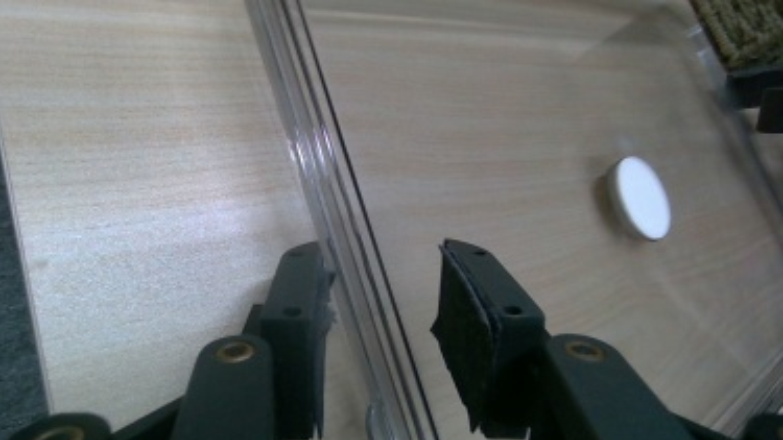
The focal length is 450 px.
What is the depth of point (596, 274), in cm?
16.4
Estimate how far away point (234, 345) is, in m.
0.068
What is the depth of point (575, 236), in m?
0.164
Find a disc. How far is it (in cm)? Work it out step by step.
Position in the image: (642, 197)
Opposite edges: (620, 162), (659, 238)
Span in pixels = √((659 - 620)² + (238 - 162)²) = 85 px
True span ≈ 3.4 cm
Distance = focal length · true span / span in pixels = 450 · 3.4 / 85 = 18.0 cm
